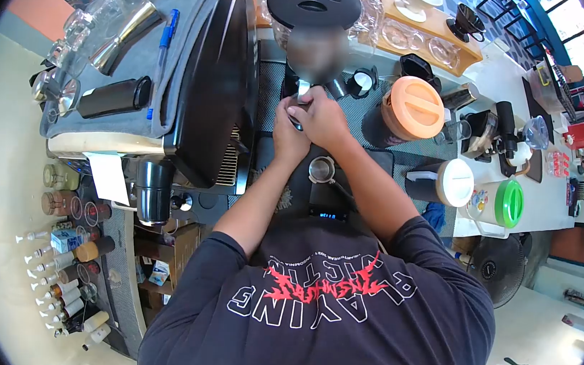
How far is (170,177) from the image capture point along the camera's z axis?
238 mm

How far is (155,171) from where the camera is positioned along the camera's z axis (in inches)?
8.72

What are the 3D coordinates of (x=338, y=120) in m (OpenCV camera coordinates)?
(0.095, -0.126, 0.431)

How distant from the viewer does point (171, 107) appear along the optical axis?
17.6cm

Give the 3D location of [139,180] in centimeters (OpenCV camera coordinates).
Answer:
(-17.8, -0.2, 21.1)

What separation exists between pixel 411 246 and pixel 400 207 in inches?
3.59

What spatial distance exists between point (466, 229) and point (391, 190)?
0.627 metres

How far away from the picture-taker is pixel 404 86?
0.419 m

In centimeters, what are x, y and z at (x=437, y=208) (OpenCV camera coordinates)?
(51.4, 9.4, 65.0)

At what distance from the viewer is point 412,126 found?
434mm

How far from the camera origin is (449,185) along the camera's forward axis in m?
0.462

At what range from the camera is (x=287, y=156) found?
50.0 centimetres

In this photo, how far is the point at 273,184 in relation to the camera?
0.482 metres

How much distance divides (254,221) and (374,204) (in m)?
0.242

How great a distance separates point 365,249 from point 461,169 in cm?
37.9

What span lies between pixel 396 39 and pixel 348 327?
75.1 centimetres

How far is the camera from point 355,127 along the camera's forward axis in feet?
2.239

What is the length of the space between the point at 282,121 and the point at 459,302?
0.494 metres
